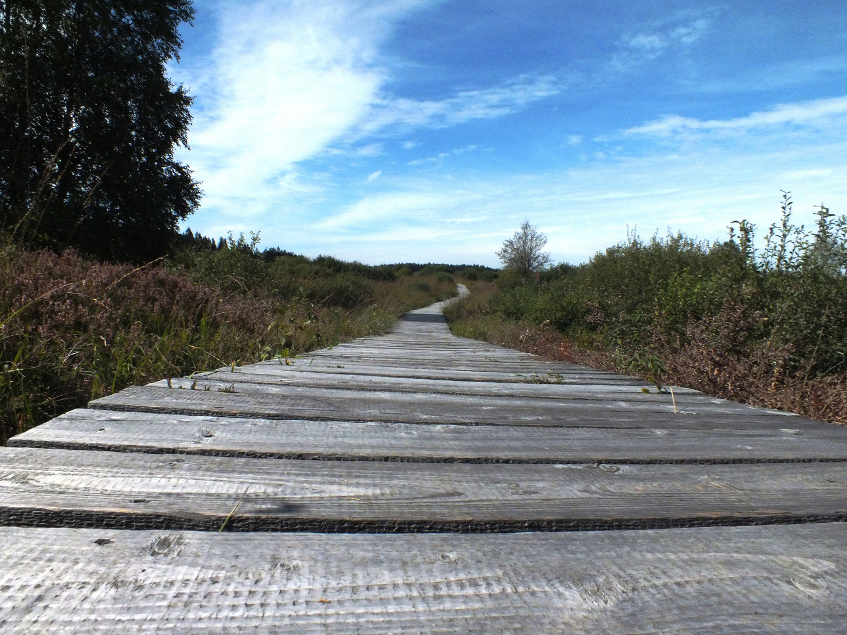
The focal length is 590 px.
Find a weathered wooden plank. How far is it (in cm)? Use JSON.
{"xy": [434, 406], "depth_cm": 94.9}
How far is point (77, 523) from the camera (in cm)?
70.4
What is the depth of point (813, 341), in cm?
132.4
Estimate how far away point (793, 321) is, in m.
1.329
